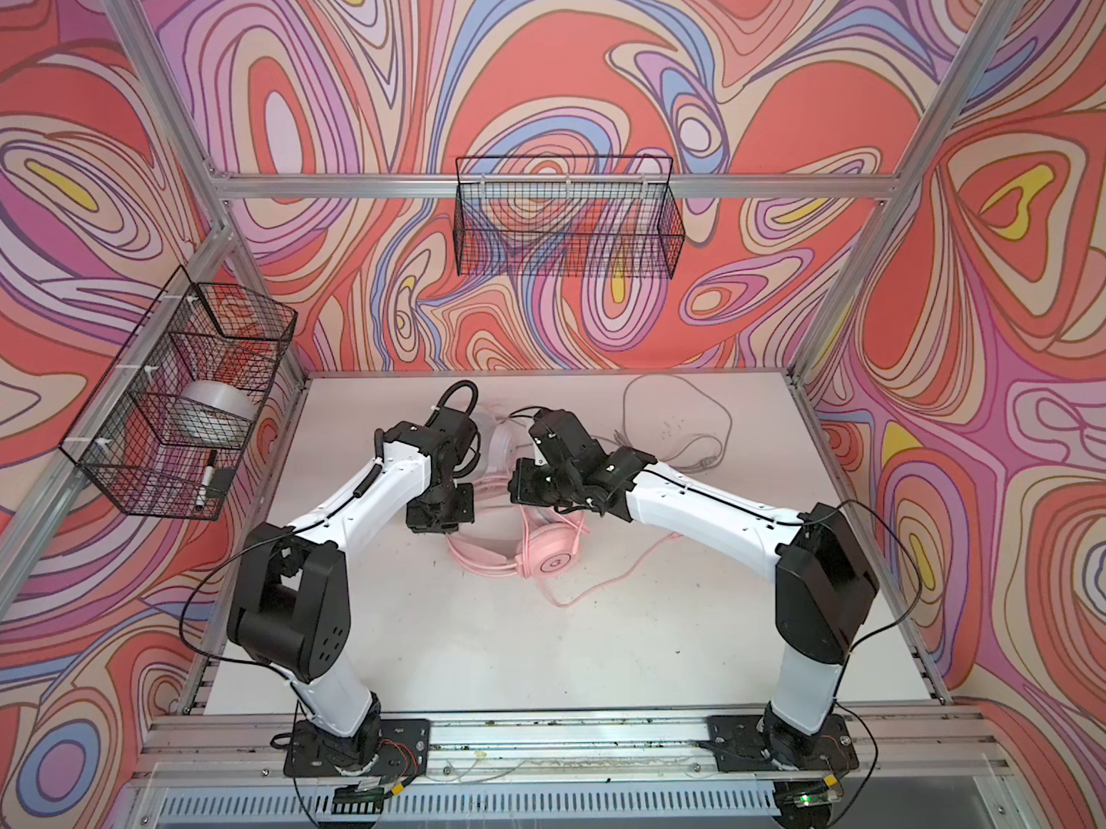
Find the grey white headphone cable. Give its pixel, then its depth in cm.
(730, 429), 114.1 cm
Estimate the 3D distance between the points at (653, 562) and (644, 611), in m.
0.099
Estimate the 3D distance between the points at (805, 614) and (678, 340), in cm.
84.3
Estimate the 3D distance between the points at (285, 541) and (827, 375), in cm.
117.3
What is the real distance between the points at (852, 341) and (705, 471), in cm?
41.7
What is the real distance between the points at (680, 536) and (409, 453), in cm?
57.3
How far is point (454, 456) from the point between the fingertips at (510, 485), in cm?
19.9
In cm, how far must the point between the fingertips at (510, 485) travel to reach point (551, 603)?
21.0
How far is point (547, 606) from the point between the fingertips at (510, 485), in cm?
21.4
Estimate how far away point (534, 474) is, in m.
0.766
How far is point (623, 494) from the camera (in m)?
0.602
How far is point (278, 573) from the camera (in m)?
0.514
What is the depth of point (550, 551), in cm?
79.0
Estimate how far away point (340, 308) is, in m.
1.142
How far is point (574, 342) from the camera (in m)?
1.226
